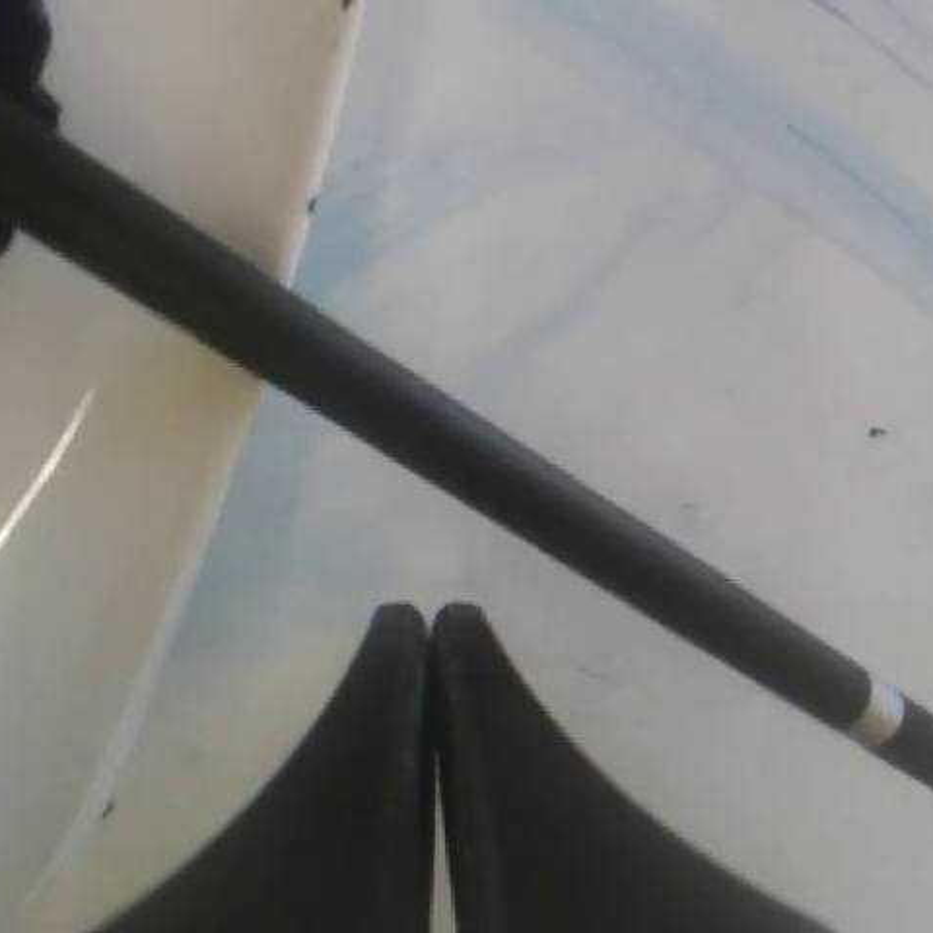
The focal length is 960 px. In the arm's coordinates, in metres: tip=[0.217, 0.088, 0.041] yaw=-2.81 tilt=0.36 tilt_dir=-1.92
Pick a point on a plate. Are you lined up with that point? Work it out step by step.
Plate: pixel (82, 586)
Going straight down, the gripper lands at: (368, 617)
Offset right in the picture ~ -0.043 m
Offset up in the picture ~ 0.007 m
Picture right, in the arm's axes = (cos(yaw), sin(yaw)) = (cos(-2.81), sin(-2.81)) = (-0.946, -0.326)
Picture up, in the arm's axes = (-sin(yaw), cos(yaw)) = (0.326, -0.946)
Move = offset right * picture right + offset up * picture up = -0.043 * (-0.946, -0.326) + 0.007 * (0.326, -0.946) = (0.043, 0.007) m
Target = tip + move = (0.217, 0.088) + (0.043, 0.007) = (0.260, 0.095) m
Length of the move = sqrt(0.043**2 + 0.007**2) = 0.044 m
Lined up (within 0.02 m)? 0.044 >= 0.02, so no
